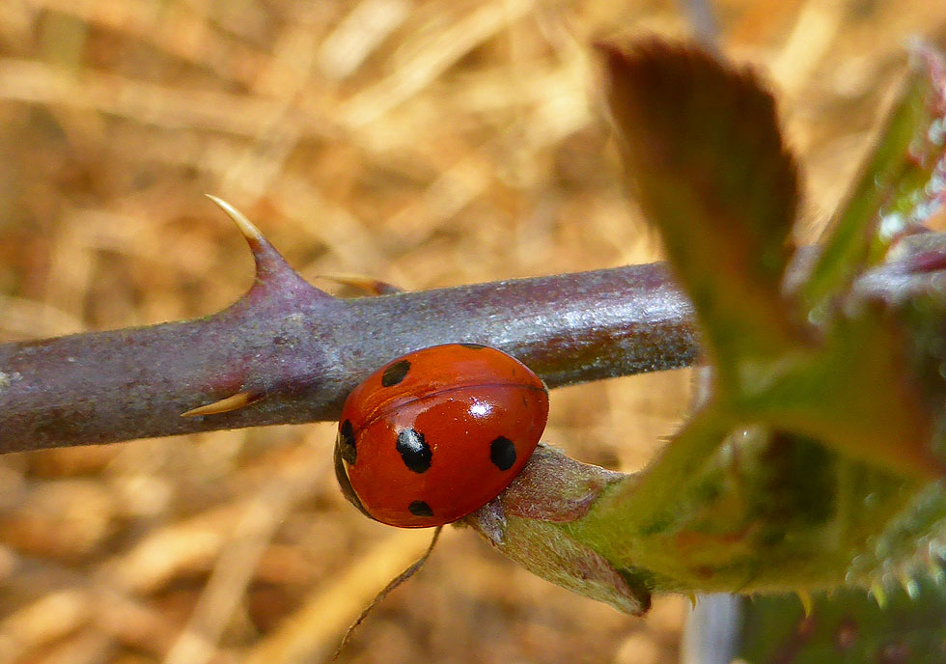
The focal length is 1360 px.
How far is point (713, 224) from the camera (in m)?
0.041
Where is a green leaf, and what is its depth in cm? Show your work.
Location: (711, 188)
Endpoints: (662, 43), (769, 356)
Size in pixels = sqrt((769 - 662)**2 + (356 - 43)**2) = 331 px
Physical size ~ 1.0 cm
Depth = focal length * physical size / size in pixels = 1360 * 1.0 / 331 = 4.1 cm
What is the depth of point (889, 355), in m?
0.042
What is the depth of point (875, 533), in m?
0.052
